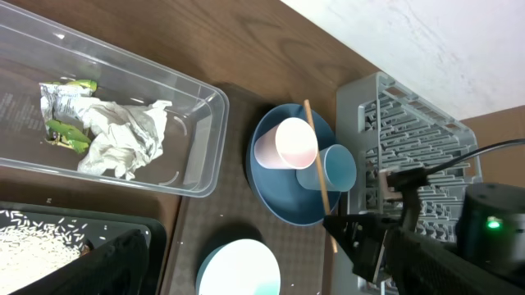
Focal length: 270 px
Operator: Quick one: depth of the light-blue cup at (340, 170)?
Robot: 17.8 in
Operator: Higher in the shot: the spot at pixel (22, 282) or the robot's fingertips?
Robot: the robot's fingertips
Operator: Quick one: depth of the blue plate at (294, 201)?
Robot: 18.5 in
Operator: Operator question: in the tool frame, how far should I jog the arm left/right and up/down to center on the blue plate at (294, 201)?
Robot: 2.0 in right, then 8.6 in down
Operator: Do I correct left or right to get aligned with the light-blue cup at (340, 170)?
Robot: right
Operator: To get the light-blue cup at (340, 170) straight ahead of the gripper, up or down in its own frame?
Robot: down
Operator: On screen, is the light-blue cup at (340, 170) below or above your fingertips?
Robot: above
